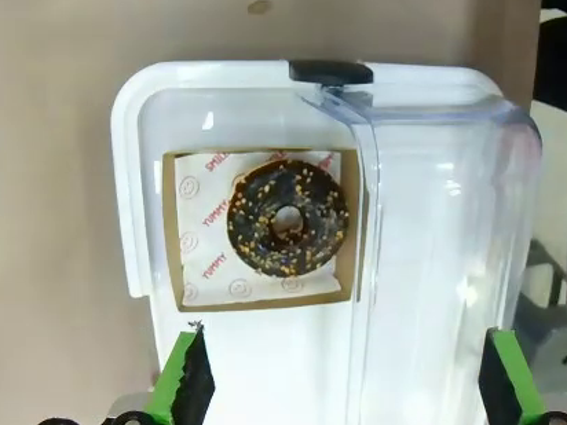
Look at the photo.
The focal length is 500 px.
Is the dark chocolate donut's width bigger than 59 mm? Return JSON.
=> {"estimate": true}
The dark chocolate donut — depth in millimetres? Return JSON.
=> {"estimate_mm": 375}
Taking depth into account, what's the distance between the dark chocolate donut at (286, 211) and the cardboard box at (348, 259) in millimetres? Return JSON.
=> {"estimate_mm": 66}
